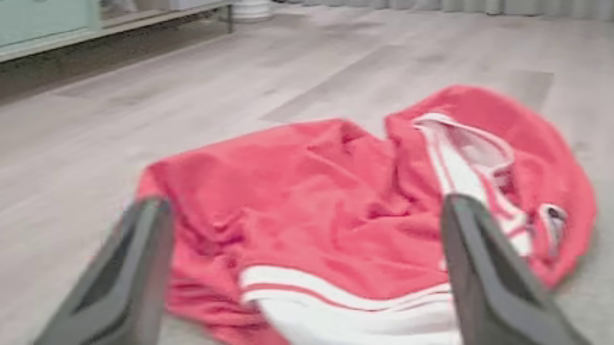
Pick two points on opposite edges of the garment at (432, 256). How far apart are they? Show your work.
Actual size ≈ 23.5 cm
Opposite edges: (178, 315), (594, 219)
Size in pixels = sqrt((594 - 178)^2 + (315 - 219)^2) = 427 px
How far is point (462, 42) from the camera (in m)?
2.966
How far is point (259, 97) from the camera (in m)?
2.150
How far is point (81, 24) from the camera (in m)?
2.271
